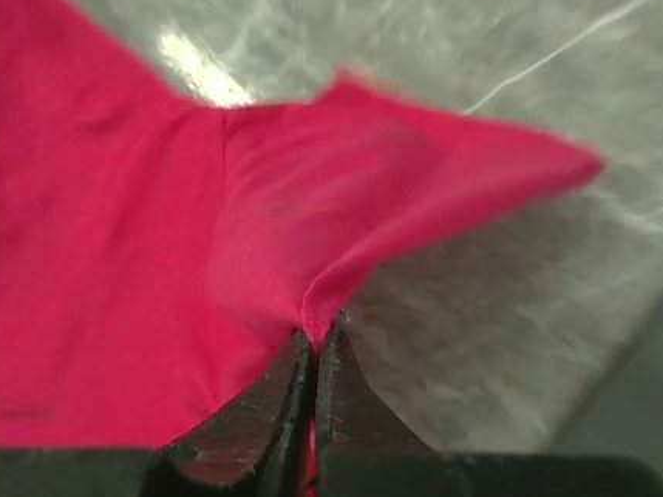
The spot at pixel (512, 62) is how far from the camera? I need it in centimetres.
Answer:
31.8
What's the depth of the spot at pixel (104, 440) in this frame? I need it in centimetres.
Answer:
30.2
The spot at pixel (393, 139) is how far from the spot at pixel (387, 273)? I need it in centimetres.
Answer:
7.4
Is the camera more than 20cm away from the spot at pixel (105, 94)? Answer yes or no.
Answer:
Yes
